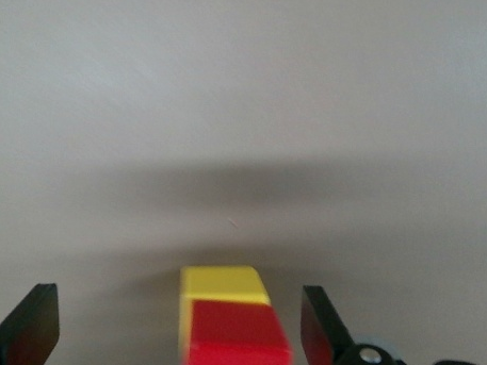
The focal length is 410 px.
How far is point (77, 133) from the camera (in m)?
0.282
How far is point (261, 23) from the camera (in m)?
0.283
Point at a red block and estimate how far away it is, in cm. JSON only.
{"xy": [240, 349], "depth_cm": 18.1}
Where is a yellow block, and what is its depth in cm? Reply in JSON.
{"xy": [236, 283], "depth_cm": 26.2}
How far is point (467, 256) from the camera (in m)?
0.301
